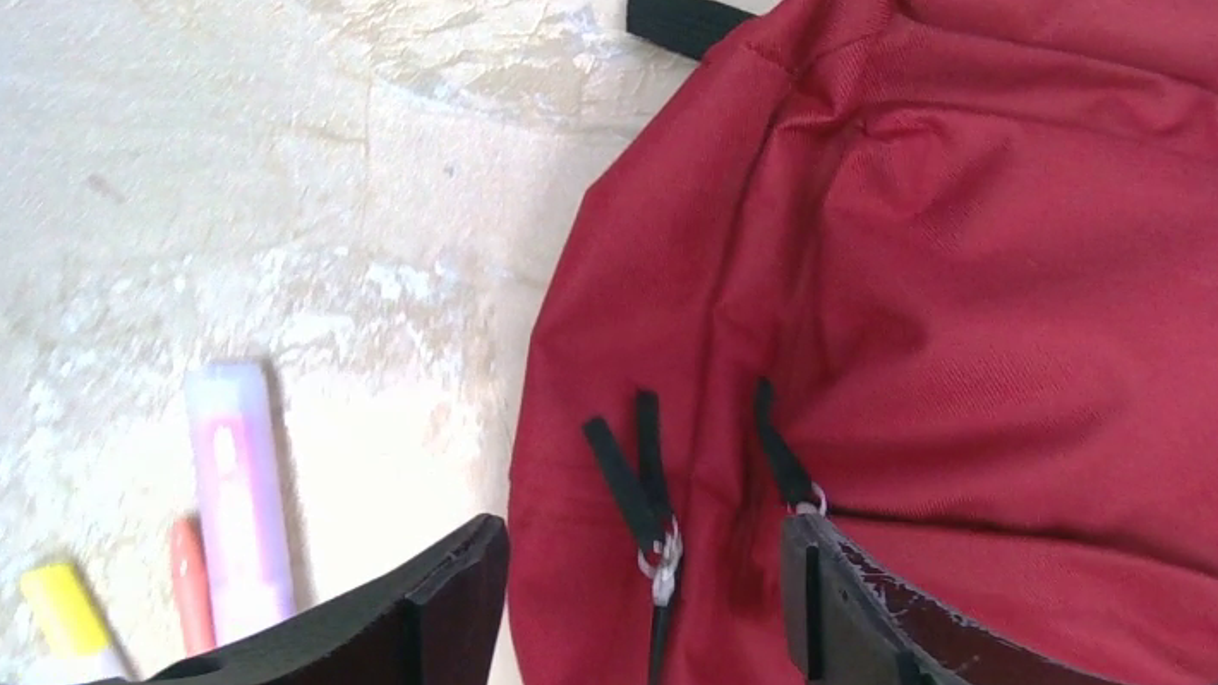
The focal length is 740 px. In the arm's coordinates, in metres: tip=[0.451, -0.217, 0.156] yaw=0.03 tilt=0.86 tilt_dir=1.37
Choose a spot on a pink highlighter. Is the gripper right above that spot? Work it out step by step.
Pink highlighter: at (229, 402)
Where the gripper would land: (591, 482)
Error right in the picture ≈ -0.112 m
Error up in the picture ≈ 0.025 m
Picture right, in the arm's axes = (cos(yaw), sin(yaw)) = (cos(0.03), sin(0.03)) = (1.000, 0.030)
Picture up, in the arm's axes = (-sin(yaw), cos(yaw)) = (-0.030, 1.000)
Move = error right * picture right + error up * picture up = -0.112 * (1.000, 0.030) + 0.025 * (-0.030, 1.000) = (-0.113, 0.022) m
Goal = tip + move = (0.451, -0.217) + (-0.113, 0.022) = (0.338, -0.195) m
Length of the move = sqrt((-0.113)^2 + 0.022^2) = 0.115 m
Lined up (within 0.02 m)? 0.115 >= 0.02, so no
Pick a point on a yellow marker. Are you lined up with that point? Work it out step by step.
Yellow marker: at (67, 617)
Where the gripper would land: (591, 482)
Error right in the picture ≈ -0.159 m
Error up in the picture ≈ -0.042 m
Picture right, in the arm's axes = (cos(yaw), sin(yaw)) = (cos(0.03), sin(0.03)) = (1.000, 0.030)
Picture up, in the arm's axes = (-sin(yaw), cos(yaw)) = (-0.030, 1.000)
Move = error right * picture right + error up * picture up = -0.159 * (1.000, 0.030) + (-0.042) * (-0.030, 1.000) = (-0.158, -0.047) m
Goal = tip + move = (0.451, -0.217) + (-0.158, -0.047) = (0.293, -0.264) m
Length of the move = sqrt((-0.158)^2 + (-0.047)^2) = 0.165 m
Lined up (within 0.02 m)? 0.165 >= 0.02, so no
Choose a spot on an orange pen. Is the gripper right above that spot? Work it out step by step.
Orange pen: at (187, 557)
Where the gripper would land: (591, 482)
Error right in the picture ≈ -0.126 m
Error up in the picture ≈ -0.025 m
Picture right, in the arm's axes = (cos(yaw), sin(yaw)) = (cos(0.03), sin(0.03)) = (1.000, 0.030)
Picture up, in the arm's axes = (-sin(yaw), cos(yaw)) = (-0.030, 1.000)
Move = error right * picture right + error up * picture up = -0.126 * (1.000, 0.030) + (-0.025) * (-0.030, 1.000) = (-0.125, -0.029) m
Goal = tip + move = (0.451, -0.217) + (-0.125, -0.029) = (0.326, -0.246) m
Length of the move = sqrt((-0.125)^2 + (-0.029)^2) = 0.128 m
Lined up (within 0.02 m)? 0.128 >= 0.02, so no
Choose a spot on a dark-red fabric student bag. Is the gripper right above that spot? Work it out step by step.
Dark-red fabric student bag: at (1006, 213)
Where the gripper would land: (591, 482)
Error right in the picture ≈ 0.129 m
Error up in the picture ≈ 0.087 m
Picture right, in the arm's axes = (cos(yaw), sin(yaw)) = (cos(0.03), sin(0.03)) = (1.000, 0.030)
Picture up, in the arm's axes = (-sin(yaw), cos(yaw)) = (-0.030, 1.000)
Move = error right * picture right + error up * picture up = 0.129 * (1.000, 0.030) + 0.087 * (-0.030, 1.000) = (0.126, 0.091) m
Goal = tip + move = (0.451, -0.217) + (0.126, 0.091) = (0.577, -0.126) m
Length of the move = sqrt(0.126^2 + 0.091^2) = 0.155 m
Lined up (within 0.02 m)? 0.155 >= 0.02, so no
